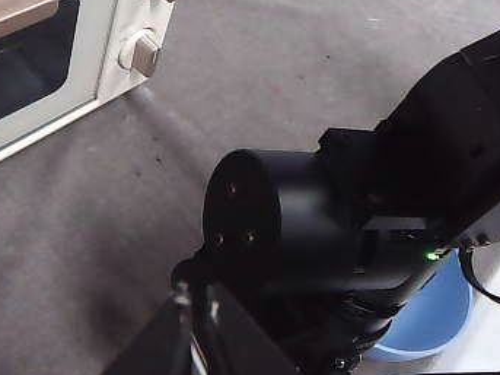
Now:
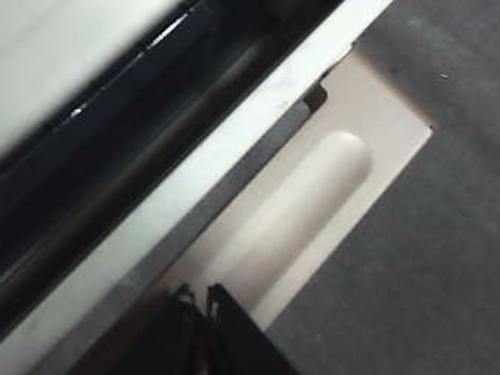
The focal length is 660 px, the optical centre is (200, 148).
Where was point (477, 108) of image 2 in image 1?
[202, 165]
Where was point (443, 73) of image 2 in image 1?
[185, 144]
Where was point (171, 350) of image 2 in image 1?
on the gripper
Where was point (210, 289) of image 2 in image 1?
on the gripper
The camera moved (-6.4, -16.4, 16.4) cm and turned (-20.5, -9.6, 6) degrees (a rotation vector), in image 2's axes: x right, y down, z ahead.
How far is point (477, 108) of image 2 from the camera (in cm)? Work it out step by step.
Match in image 1: (202, 165)
Lens distortion: small
Without the rotation = (202, 165) rotated by (20.5, 9.6, -6) degrees = (307, -88)
Disparity in y = -88 − 108 = -196 px
Pixels from centre = -88 − 148 = -236 px
Depth = (focal length × move down − pixels from centre × move ahead) / disparity = (660 × (-16.4) − (-236) × 16.4) / (-196) = (-10824 − (-3870.4)) / (-196) = -6953.6 / (-196) = 35.5 cm
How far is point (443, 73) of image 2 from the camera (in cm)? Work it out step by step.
Match in image 1: (185, 144)
Lens distortion: small
Without the rotation = (185, 144) rotated by (20.5, 9.6, -6) degrees = (287, -109)
Disparity in y = -109 − 73 = -182 px
Pixels from centre = -109 − 148 = -257 px
Depth = (focal length × move down − pixels from centre × move ahead) / disparity = (660 × (-16.4) − (-257) × 16.4) / (-182) = (-10824 − (-4214.8)) / (-182) = -6609.2 / (-182) = 36.3 cm
